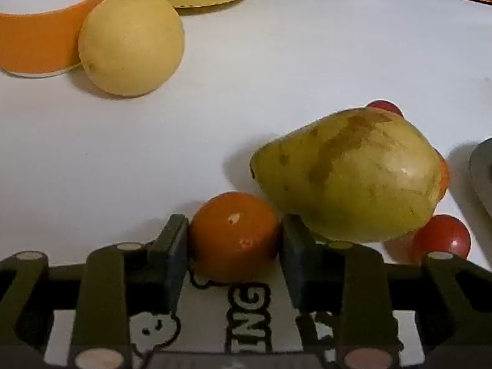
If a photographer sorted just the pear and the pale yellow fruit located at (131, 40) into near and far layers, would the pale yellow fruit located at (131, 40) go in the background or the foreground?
the background

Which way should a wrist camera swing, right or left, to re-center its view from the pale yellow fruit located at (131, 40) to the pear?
right

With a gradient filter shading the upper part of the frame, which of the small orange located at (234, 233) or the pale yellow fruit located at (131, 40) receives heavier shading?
the pale yellow fruit

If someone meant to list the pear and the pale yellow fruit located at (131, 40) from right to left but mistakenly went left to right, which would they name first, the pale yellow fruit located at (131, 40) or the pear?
the pale yellow fruit

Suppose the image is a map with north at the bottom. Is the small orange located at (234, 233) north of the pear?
yes

